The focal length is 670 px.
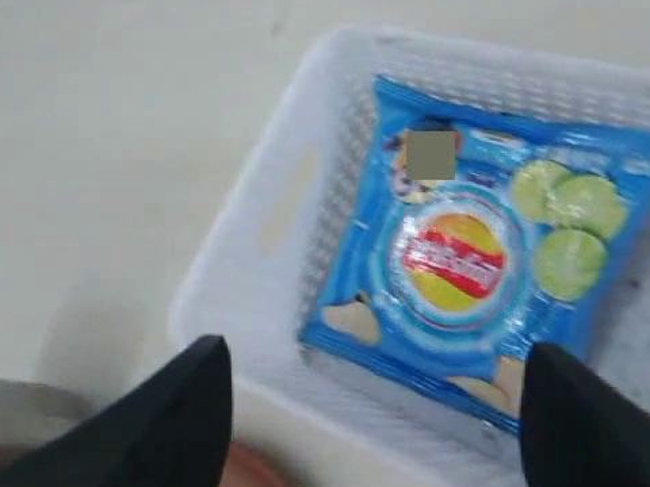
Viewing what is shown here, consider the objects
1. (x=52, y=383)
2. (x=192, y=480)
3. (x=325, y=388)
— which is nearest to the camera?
(x=192, y=480)

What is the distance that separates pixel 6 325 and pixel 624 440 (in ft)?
1.319

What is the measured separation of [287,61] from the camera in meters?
0.386

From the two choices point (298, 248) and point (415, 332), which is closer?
point (415, 332)

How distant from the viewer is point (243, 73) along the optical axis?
15.65 inches

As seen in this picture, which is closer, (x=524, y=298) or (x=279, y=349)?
(x=524, y=298)

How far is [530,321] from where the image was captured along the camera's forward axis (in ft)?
0.820

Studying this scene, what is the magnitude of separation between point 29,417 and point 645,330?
0.924 feet

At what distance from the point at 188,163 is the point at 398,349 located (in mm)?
183

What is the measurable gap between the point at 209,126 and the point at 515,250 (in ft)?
0.695

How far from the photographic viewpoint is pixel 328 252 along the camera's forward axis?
1.102 ft

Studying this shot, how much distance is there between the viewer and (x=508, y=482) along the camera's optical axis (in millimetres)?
250

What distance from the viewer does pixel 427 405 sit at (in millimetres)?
292

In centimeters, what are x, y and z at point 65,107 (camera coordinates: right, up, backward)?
(-17.1, 9.1, -45.2)

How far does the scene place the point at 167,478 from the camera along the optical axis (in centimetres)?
8.9

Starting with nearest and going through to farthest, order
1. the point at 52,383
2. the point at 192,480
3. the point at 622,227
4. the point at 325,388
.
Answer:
the point at 192,480 → the point at 622,227 → the point at 325,388 → the point at 52,383

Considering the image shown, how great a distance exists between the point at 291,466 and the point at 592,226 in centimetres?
17.1

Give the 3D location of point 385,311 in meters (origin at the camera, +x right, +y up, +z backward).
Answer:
(0.026, -0.029, -0.282)

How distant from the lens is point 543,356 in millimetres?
108

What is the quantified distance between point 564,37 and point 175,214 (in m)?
0.228

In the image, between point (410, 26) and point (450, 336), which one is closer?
point (450, 336)

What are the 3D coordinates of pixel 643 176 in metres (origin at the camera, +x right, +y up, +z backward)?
(0.115, 0.024, -0.236)

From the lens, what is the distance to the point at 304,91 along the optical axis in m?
0.320
